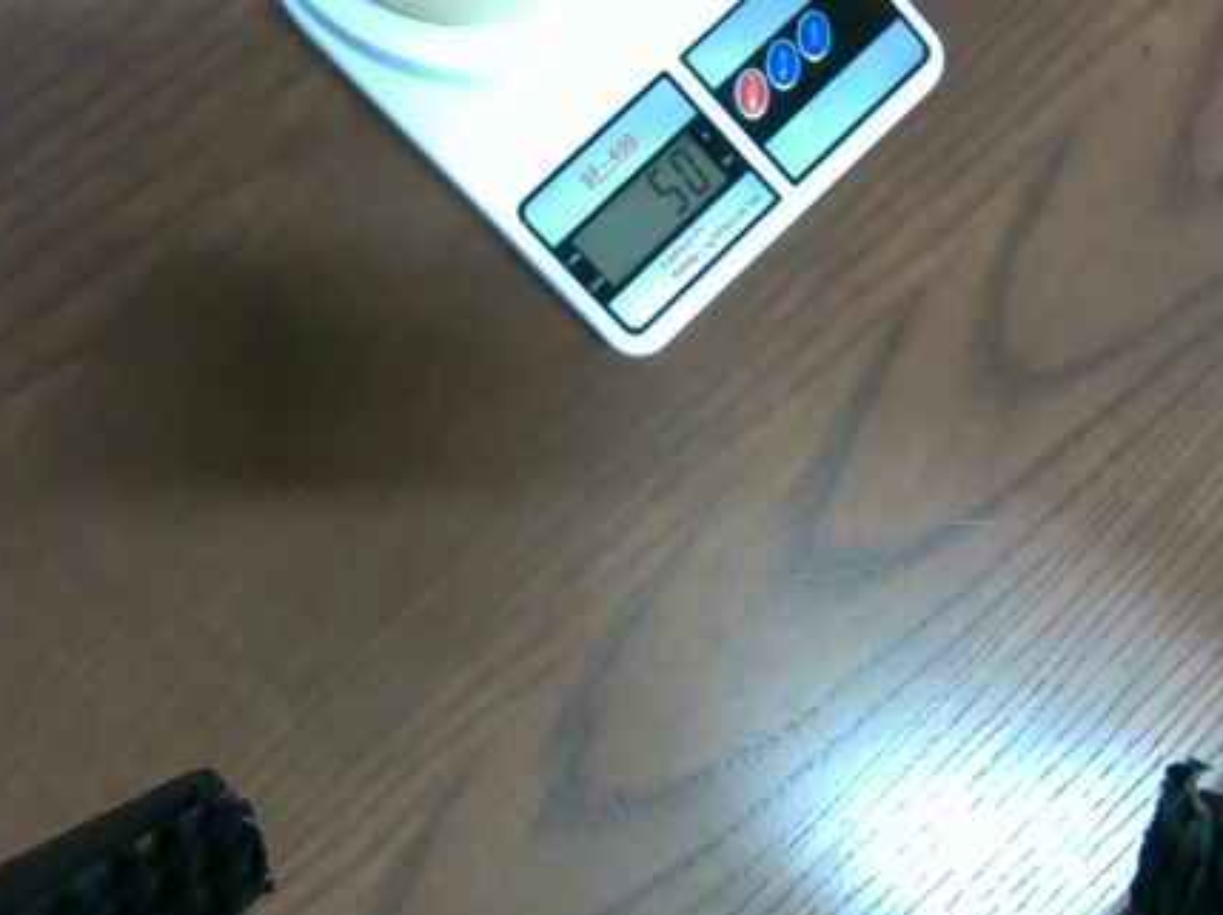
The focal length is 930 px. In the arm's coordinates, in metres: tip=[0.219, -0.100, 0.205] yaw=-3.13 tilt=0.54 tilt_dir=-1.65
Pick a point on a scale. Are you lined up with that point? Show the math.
Scale: pixel (645, 126)
Spot straight below the gripper: (665, 668)
Gap right in the image ≈ -0.010 m
Gap up in the image ≈ 0.174 m
Image right, in the arm's axes = (cos(yaw), sin(yaw)) = (cos(-3.13), sin(-3.13)) = (-1.000, -0.012)
Image up, in the arm's axes = (-sin(yaw), cos(yaw)) = (0.012, -1.000)
Move = gap right × image right + gap up × image up = -0.010 × (-1.000, -0.012) + 0.174 × (0.012, -1.000) = (0.012, -0.174) m
Goal = tip + move = (0.219, -0.100) + (0.012, -0.174) = (0.231, -0.274) m
Distance to move = √(0.012² + (-0.174)²) = 0.174 m
Lined up (within 0.02 m)? 0.174 ≥ 0.02, so no
